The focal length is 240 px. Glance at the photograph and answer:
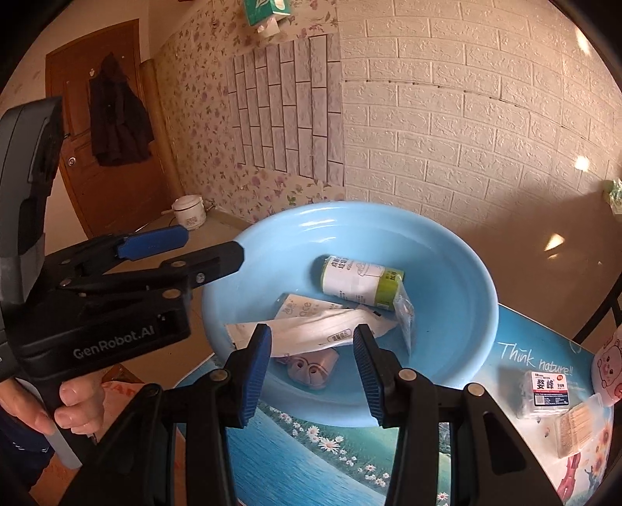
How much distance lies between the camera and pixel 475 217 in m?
0.59

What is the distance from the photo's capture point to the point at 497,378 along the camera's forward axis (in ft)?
0.59

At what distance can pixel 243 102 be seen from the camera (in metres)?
0.88

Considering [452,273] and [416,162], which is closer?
[452,273]

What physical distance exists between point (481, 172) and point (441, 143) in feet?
0.47

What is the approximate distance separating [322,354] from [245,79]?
3.719ft

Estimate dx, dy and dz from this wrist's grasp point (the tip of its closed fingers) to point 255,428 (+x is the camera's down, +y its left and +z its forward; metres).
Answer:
(0.108, 0.052, 0.044)

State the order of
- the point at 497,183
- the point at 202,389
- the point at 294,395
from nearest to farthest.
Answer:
the point at 202,389 < the point at 294,395 < the point at 497,183

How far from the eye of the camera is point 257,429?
0.17 metres

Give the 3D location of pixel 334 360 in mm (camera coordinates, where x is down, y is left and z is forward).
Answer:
(85, -20, 205)

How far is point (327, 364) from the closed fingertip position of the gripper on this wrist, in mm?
87

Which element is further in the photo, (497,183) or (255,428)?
(497,183)

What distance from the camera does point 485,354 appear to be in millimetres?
115

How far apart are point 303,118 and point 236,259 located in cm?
85.2

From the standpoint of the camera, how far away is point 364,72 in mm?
537

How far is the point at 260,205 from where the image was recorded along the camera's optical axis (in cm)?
125.8

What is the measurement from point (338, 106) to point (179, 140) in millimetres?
1409

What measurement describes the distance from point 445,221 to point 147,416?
0.81m

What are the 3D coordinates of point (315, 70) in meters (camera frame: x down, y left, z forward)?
(-0.683, -0.010, 0.615)

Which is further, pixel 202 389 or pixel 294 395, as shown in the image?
pixel 294 395

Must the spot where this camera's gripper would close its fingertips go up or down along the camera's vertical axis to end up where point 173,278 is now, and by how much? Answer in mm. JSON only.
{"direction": "up", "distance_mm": 32}

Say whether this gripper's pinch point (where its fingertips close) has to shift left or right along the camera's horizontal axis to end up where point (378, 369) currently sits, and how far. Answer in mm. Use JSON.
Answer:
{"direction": "right", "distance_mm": 24}

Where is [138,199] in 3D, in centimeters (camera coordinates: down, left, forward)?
(-60.3, 153.1, 162.3)

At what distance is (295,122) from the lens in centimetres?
80.7

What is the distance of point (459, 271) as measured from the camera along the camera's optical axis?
202mm

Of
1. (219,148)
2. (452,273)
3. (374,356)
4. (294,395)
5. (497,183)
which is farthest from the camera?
(219,148)

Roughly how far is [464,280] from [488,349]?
0.09 m
